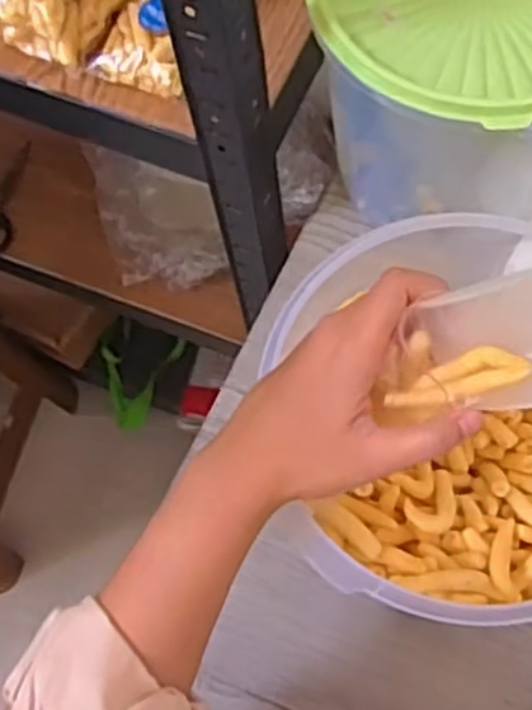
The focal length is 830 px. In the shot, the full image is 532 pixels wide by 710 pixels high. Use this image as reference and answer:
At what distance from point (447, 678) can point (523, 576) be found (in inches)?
5.66

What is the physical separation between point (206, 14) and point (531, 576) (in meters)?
0.35

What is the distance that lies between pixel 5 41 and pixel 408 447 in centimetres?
45.6

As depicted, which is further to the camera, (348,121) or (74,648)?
(348,121)

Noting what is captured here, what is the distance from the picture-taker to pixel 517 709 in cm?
50.1

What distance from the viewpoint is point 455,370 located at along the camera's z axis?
0.35 m

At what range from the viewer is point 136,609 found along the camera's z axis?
0.35 m

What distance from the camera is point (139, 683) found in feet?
1.11

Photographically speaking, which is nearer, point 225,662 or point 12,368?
point 225,662

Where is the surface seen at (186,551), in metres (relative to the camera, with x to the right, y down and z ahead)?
(-0.034, 0.085, 0.355)

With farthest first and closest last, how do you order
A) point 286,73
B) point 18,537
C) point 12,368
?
point 18,537
point 12,368
point 286,73

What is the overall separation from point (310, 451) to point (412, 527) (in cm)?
10.9

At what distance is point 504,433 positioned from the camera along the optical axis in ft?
1.51

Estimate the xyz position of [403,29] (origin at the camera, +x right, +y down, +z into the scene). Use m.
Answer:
(0.082, -0.192, 0.497)

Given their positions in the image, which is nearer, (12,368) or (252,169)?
(252,169)

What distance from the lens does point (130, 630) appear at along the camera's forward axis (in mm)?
351

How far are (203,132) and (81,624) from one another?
1.104 ft

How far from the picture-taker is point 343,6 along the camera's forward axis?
501 millimetres

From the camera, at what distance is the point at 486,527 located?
43.3cm

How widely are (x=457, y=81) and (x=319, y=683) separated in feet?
1.25

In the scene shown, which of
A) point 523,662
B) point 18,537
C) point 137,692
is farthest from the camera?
point 18,537

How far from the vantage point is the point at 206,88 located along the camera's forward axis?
525 millimetres

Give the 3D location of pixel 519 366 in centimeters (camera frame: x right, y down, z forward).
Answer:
(10.5, 0.5, 33.5)
